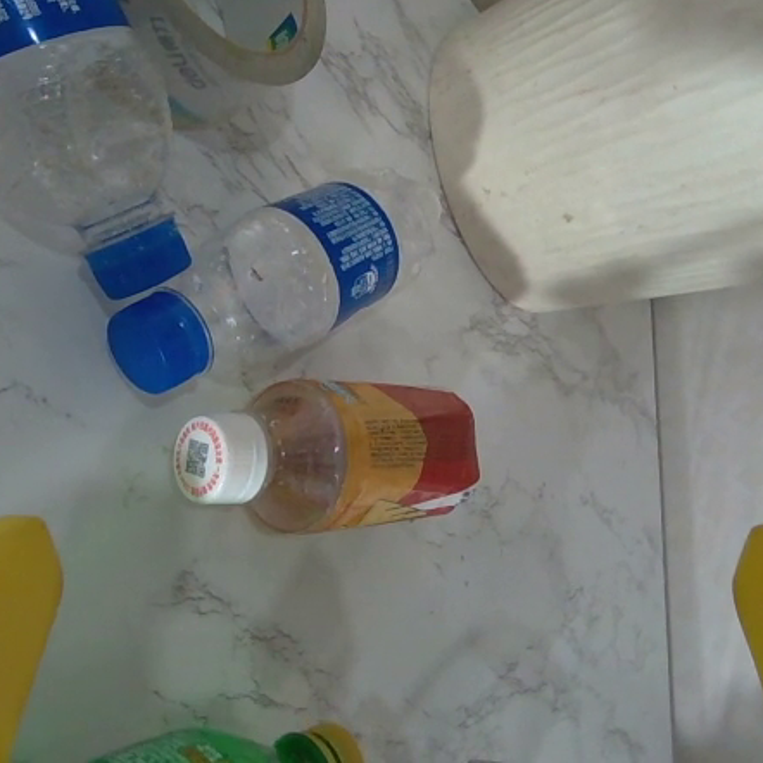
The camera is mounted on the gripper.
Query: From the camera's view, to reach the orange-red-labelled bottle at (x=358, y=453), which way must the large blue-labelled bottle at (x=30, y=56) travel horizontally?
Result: right
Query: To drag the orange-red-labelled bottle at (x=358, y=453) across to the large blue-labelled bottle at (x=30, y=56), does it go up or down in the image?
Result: up
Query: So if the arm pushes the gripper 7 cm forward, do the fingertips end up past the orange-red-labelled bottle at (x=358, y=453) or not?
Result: nope
